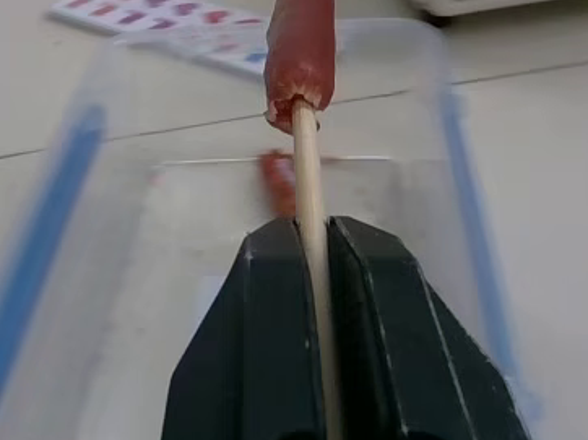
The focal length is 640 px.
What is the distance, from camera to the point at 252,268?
2.96 inches

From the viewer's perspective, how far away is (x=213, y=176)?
0.916 ft

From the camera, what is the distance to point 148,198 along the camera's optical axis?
268 mm

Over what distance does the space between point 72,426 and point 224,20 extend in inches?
9.76

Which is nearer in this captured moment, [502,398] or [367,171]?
[502,398]

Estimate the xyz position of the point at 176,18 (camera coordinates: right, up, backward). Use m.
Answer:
(-0.070, 0.120, -0.375)

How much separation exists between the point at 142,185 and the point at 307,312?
21.6 centimetres

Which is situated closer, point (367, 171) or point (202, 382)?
point (202, 382)

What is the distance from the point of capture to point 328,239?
0.093 meters

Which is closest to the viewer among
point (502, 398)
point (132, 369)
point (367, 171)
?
point (502, 398)

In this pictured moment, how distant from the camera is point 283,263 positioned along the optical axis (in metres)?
0.076

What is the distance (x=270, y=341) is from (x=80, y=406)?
161 mm

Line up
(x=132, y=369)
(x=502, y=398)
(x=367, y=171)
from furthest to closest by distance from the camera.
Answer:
1. (x=367, y=171)
2. (x=132, y=369)
3. (x=502, y=398)

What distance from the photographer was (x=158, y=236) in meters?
0.254

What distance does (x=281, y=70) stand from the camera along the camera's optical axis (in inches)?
4.75

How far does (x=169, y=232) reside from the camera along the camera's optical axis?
10.04 inches

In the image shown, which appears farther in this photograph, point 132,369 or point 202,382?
point 132,369

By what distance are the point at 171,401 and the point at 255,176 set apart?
0.720ft

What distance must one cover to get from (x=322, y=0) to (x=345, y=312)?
0.301ft

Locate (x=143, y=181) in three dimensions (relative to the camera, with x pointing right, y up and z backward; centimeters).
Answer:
(-6.5, 1.7, -27.5)

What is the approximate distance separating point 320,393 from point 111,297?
7.29 inches

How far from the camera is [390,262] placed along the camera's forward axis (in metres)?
0.077

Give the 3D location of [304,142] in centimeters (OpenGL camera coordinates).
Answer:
(0.2, 1.3, -11.0)
